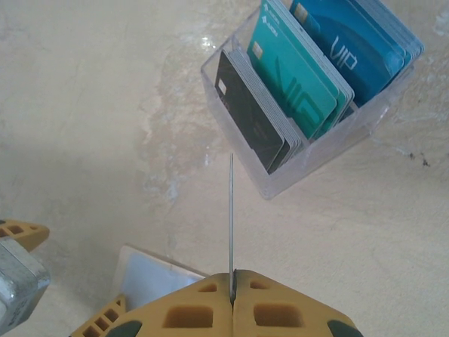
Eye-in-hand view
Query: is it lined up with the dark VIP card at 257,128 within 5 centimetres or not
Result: Yep
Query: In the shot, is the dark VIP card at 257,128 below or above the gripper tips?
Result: Above
